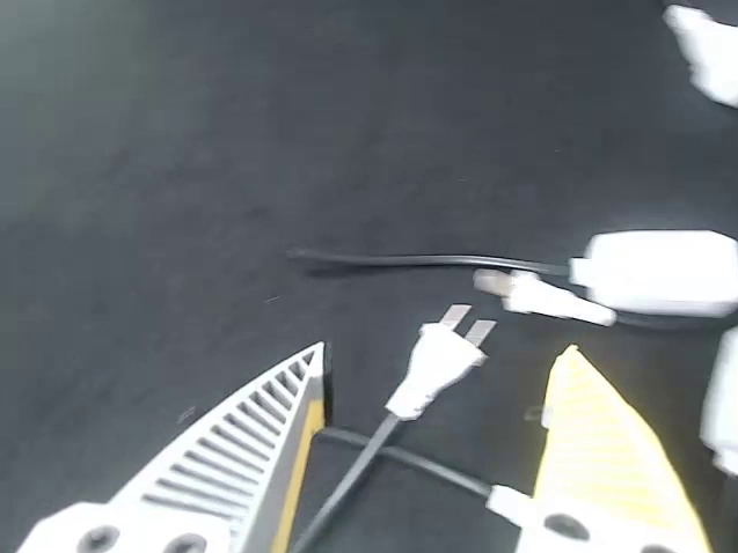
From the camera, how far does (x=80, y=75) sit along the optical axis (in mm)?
320

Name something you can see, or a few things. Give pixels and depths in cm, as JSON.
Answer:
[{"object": "table", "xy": [174, 174], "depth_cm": 28.0}]

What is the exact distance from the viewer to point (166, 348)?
0.241m

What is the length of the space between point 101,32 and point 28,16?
0.213 ft

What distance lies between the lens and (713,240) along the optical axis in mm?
212

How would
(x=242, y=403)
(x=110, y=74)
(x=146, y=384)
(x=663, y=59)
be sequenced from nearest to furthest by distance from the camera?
(x=242, y=403)
(x=146, y=384)
(x=663, y=59)
(x=110, y=74)

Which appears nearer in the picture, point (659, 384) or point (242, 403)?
point (242, 403)

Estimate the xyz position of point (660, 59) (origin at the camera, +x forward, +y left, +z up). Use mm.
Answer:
(273, -149, 111)

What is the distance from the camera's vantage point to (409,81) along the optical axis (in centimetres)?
28.6

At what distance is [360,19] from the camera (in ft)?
1.014

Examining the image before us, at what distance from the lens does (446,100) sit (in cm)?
27.7

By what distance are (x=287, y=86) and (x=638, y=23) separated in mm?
192

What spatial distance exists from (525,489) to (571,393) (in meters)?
0.106

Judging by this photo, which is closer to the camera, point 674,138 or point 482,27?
point 674,138

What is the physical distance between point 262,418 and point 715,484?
0.181 metres

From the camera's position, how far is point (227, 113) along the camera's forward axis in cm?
29.2

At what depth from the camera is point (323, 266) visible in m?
0.247

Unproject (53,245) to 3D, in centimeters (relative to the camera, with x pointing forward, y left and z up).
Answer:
(27.1, 16.4, 1.6)
